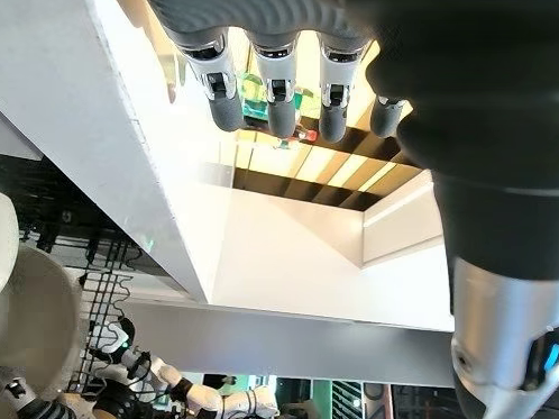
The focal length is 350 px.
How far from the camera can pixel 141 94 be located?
0.120 m

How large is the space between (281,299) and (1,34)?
1248 mm

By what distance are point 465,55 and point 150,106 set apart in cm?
11.1

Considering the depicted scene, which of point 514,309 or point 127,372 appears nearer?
point 514,309

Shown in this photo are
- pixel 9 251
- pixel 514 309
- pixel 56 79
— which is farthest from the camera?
pixel 9 251

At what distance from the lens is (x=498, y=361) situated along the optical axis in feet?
0.256

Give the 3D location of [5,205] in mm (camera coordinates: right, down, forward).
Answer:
(-208, -4, 282)

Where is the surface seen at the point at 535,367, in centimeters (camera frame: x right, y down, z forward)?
(5.8, 3.6, 7.7)

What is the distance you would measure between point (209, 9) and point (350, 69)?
0.264 ft

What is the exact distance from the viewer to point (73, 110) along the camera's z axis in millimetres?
112

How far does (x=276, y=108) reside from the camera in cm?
17.4

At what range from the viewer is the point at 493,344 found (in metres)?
0.076

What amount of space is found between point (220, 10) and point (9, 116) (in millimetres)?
76

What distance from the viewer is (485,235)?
6.2 cm

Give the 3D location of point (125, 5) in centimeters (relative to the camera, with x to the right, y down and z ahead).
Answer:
(-3.9, -5.2, 9.2)

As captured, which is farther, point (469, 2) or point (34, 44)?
point (34, 44)

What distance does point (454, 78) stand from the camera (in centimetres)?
5.4

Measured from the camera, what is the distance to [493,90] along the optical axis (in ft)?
0.168

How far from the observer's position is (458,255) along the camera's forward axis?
73 mm

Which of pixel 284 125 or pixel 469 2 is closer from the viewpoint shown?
pixel 469 2

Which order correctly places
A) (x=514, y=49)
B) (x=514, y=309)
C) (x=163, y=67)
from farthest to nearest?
(x=163, y=67)
(x=514, y=309)
(x=514, y=49)
